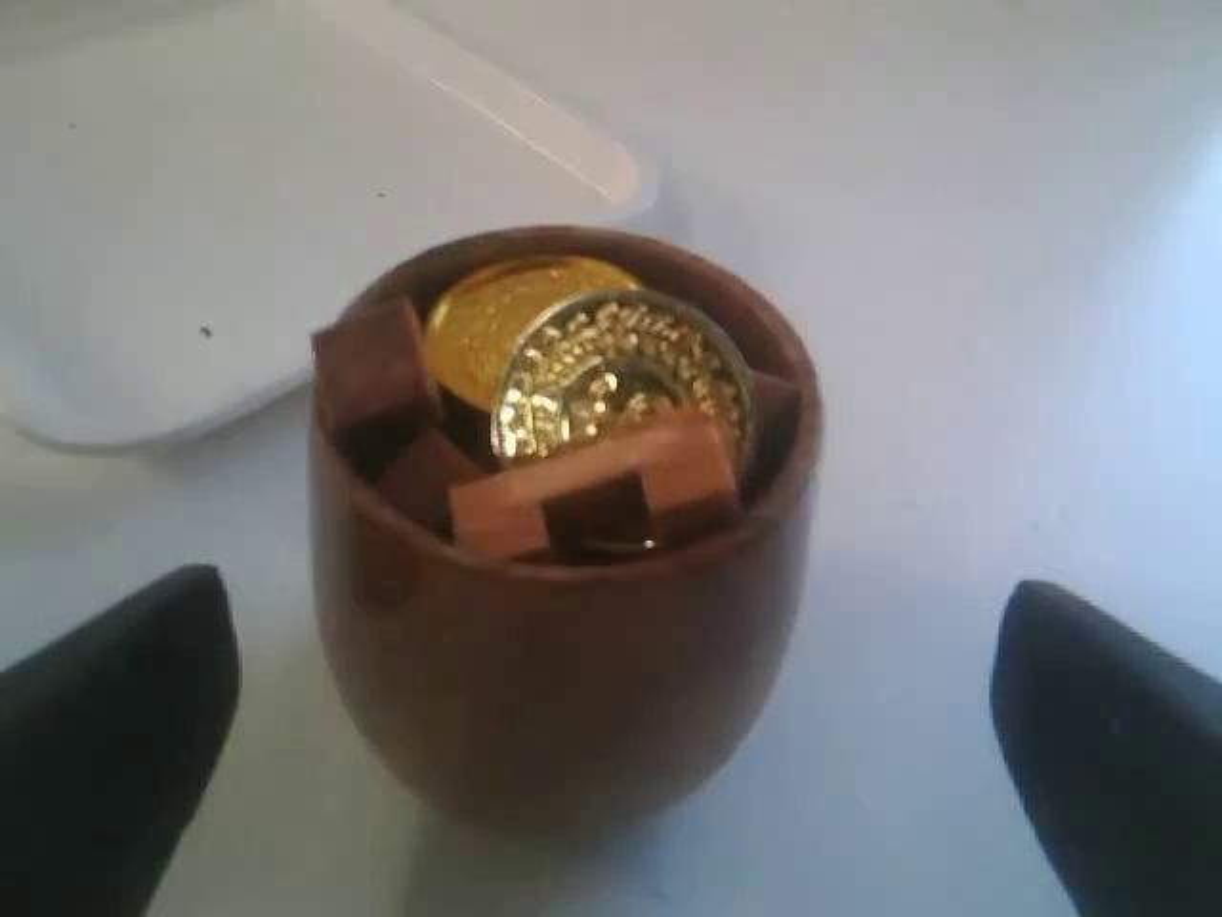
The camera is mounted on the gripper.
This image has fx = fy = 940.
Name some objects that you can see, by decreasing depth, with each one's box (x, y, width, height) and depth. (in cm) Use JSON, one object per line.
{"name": "white tray", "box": [0, 0, 657, 449], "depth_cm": 27.7}
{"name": "gold coin", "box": [424, 256, 216, 155], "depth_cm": 12.8}
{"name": "gold coin", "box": [491, 290, 263, 182], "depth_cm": 11.9}
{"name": "brown wooden block", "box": [313, 296, 128, 140], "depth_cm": 11.8}
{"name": "brown wooden block", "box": [376, 428, 111, 105], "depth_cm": 11.5}
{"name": "brown wooden cup", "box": [311, 227, 512, 602], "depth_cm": 11.3}
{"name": "brown wooden block", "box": [451, 411, 286, 137], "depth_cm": 10.7}

